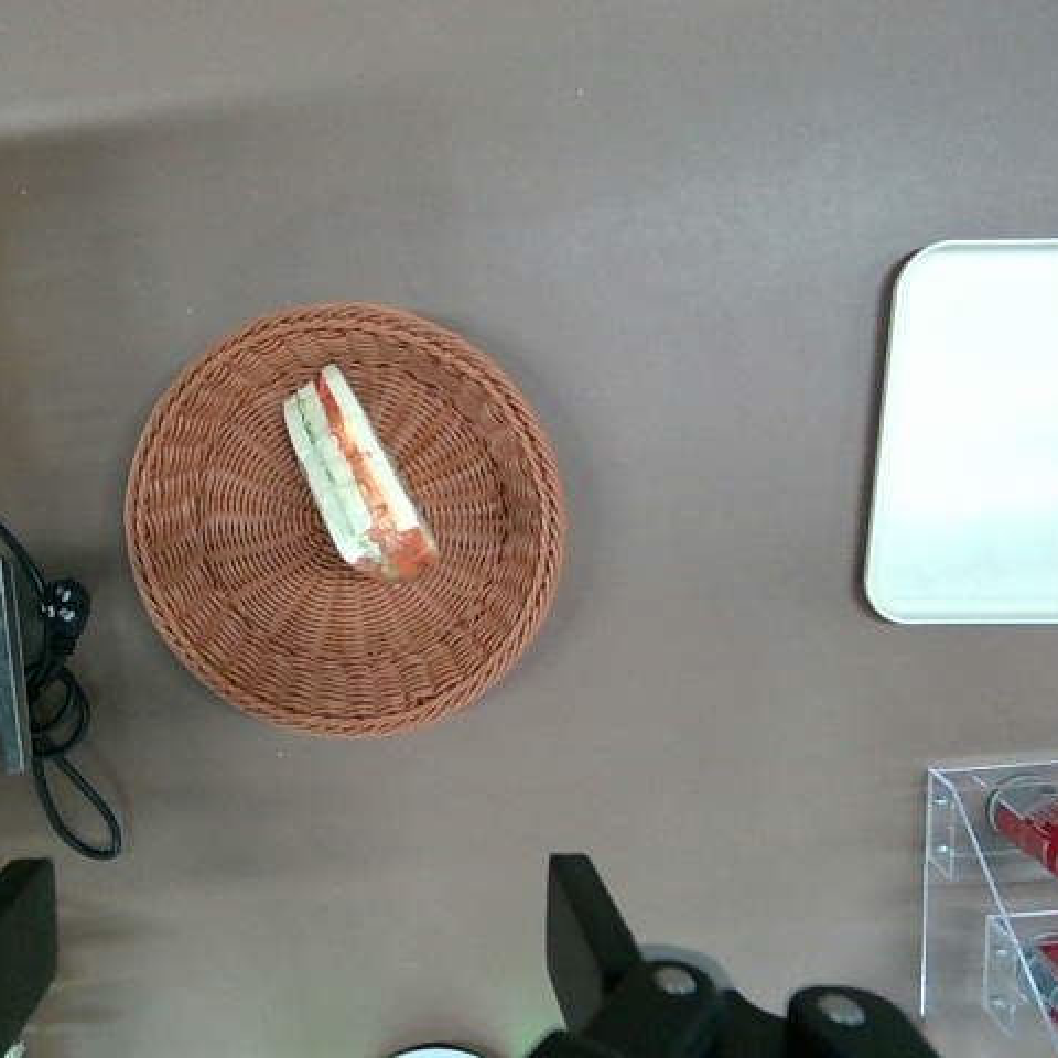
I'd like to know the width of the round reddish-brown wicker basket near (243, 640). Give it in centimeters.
29.4 centimeters
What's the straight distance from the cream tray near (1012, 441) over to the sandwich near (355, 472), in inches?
18.1 inches
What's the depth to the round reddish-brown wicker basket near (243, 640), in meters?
0.614 meters
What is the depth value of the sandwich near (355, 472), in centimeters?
52.8 centimeters
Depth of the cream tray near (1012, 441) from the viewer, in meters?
0.593 meters
